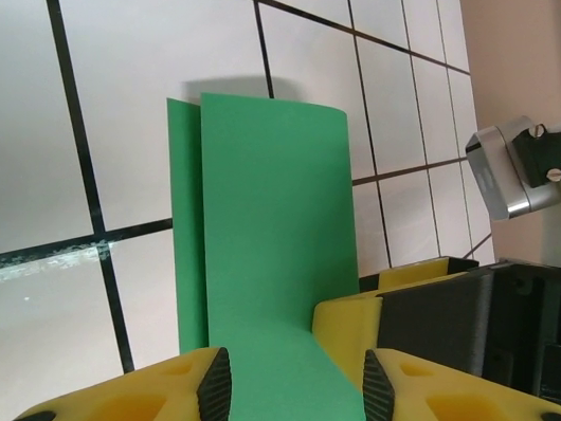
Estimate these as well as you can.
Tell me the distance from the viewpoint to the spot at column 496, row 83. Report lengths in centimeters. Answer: 53.7 cm.
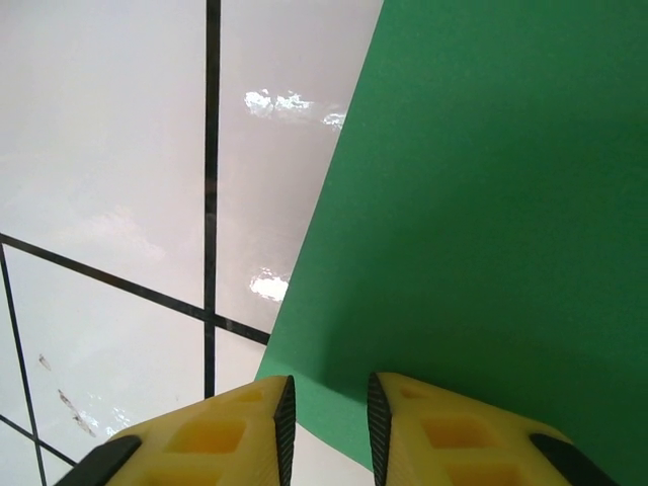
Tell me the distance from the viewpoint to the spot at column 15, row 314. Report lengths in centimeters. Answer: 15.9 cm.
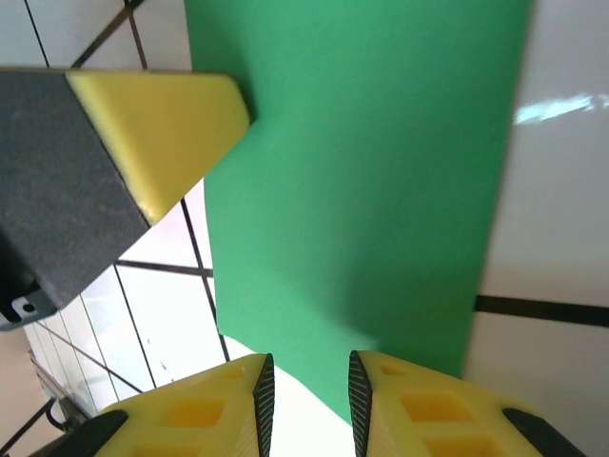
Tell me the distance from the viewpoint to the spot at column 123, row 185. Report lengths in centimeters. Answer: 8.2 cm.
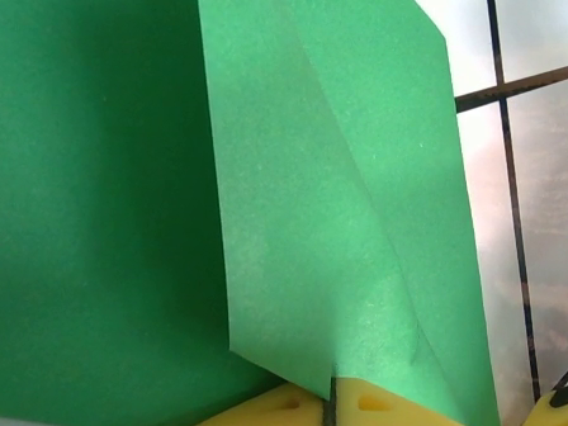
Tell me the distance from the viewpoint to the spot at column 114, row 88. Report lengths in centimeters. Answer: 7.1 cm.
